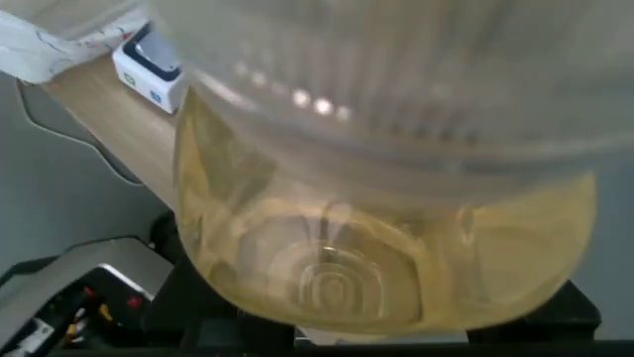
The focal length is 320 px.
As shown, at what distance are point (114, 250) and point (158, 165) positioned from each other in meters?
0.570

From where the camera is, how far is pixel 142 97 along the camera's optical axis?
19.03 inches

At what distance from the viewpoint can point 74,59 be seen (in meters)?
0.425

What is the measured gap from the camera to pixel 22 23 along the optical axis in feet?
1.256

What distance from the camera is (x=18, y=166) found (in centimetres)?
110.1

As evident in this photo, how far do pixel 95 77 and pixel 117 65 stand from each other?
0.055 meters

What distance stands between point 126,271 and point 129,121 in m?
0.566

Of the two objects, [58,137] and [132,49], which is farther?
[58,137]

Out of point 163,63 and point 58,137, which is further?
point 58,137

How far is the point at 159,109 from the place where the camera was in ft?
1.586

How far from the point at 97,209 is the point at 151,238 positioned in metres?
0.210

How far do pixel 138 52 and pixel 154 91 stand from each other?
61 millimetres

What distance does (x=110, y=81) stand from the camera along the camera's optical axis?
0.480 metres

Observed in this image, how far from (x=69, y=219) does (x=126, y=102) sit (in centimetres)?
84.9

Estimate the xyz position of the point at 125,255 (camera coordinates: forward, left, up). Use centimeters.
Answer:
(87.9, 52.2, -21.2)

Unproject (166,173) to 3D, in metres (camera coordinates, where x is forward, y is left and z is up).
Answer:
(0.450, 0.208, 0.006)

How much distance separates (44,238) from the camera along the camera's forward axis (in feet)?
3.428

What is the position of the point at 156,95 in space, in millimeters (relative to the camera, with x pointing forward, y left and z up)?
(452, 225, 114)

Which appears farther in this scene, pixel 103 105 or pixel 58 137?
pixel 58 137

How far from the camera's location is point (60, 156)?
1.147m

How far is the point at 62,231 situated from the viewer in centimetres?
106.2
